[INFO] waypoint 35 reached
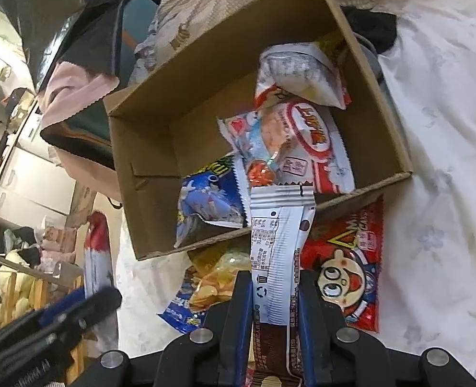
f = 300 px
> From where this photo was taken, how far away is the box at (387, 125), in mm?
Looks like 165 millimeters.
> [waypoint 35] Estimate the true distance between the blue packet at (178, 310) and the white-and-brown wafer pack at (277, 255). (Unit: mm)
Just about 218 millimeters.
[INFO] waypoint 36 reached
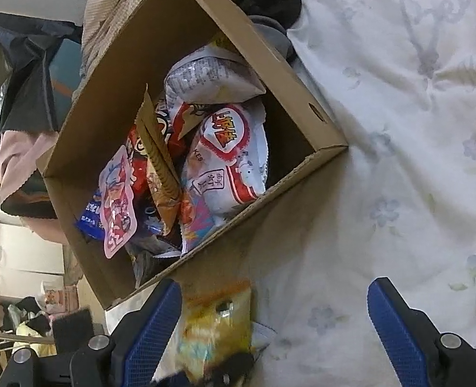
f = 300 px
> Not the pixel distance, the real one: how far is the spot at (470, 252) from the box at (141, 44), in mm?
About 303 millimeters apart.
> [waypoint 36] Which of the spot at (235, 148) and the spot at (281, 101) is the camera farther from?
the spot at (235, 148)
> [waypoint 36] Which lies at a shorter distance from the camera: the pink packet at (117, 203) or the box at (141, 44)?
Pretty sure it's the box.
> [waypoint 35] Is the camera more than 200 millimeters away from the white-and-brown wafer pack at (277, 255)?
no
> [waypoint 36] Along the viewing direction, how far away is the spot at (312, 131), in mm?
Roughly 152 millimeters.
